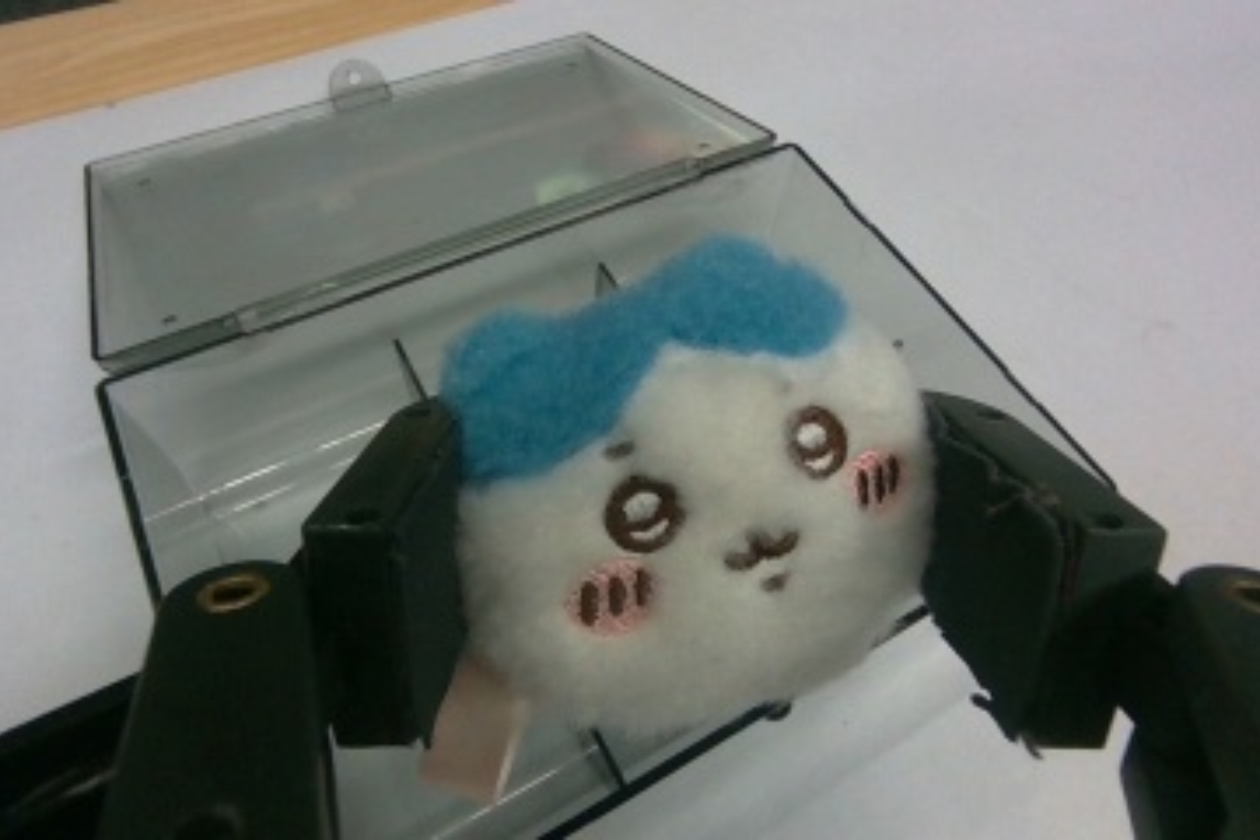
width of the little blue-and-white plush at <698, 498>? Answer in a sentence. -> Measured across, the little blue-and-white plush at <698, 498> comes to 51 millimetres.
